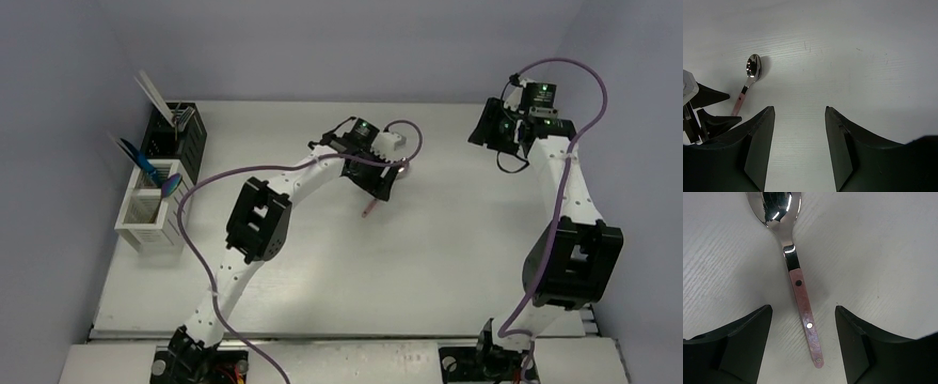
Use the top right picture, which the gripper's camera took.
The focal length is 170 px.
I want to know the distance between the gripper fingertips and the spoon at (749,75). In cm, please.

about 23.3 centimeters

